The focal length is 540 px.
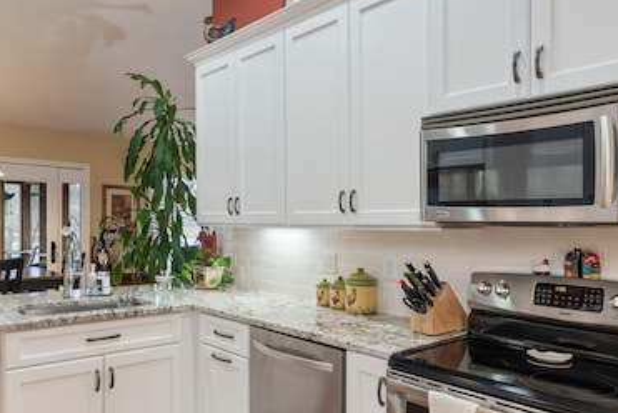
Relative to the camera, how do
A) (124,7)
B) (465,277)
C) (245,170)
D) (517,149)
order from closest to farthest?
(517,149), (465,277), (245,170), (124,7)

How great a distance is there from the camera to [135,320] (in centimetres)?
262

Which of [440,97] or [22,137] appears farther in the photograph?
[22,137]

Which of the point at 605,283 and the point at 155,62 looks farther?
the point at 155,62

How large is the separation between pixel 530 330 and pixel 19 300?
2508 mm

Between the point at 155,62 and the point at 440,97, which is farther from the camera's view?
the point at 155,62

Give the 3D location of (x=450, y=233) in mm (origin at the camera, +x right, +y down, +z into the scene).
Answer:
(613, 125, 2409)

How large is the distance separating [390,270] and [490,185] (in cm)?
86

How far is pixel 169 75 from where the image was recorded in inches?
199

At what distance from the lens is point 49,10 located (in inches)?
156

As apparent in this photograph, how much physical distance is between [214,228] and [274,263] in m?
0.74

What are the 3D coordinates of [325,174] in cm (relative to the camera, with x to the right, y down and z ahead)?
(7, -15, 255)

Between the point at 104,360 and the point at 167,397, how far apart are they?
451 mm

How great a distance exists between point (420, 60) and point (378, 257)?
976 millimetres

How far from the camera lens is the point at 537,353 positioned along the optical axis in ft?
5.94

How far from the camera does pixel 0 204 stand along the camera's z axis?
18.1 feet

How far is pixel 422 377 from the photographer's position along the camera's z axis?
1.70m

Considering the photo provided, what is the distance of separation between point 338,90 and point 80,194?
15.3 ft

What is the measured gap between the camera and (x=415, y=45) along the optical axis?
220 centimetres

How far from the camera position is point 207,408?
2800mm

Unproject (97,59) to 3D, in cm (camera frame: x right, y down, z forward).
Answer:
(-189, -131, 470)

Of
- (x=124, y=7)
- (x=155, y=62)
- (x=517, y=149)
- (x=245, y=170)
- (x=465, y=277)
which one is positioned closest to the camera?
(x=517, y=149)

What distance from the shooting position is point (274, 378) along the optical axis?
7.70 feet
